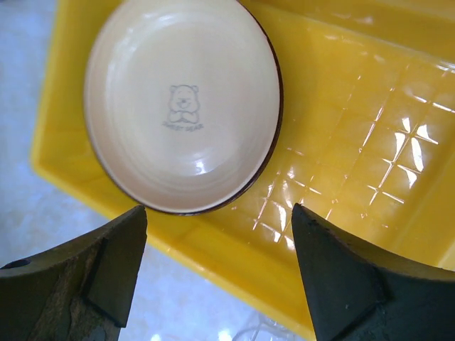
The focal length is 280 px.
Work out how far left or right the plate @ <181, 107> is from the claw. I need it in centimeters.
left by 4.0 cm
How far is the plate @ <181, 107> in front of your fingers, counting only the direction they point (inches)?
approx. 5.6 in
